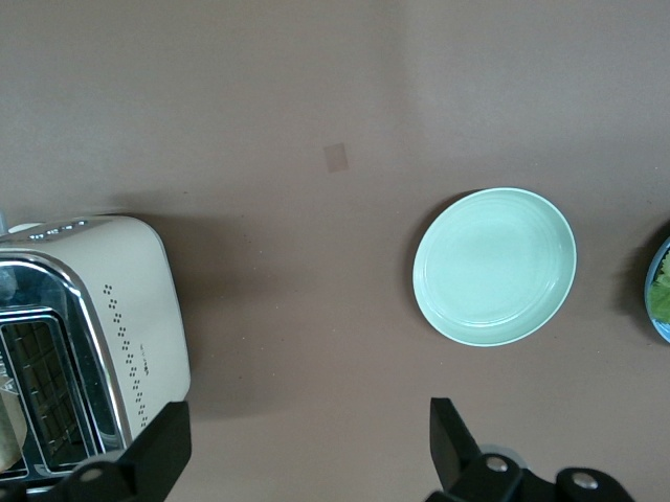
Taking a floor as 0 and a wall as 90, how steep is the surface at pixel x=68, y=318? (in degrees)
5
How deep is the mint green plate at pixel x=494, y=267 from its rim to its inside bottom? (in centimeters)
1.6
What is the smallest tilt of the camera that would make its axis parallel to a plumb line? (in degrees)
15
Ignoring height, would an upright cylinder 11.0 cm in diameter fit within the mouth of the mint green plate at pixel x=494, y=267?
Yes.
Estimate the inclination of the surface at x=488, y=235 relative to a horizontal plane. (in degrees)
2
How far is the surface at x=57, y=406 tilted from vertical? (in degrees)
5
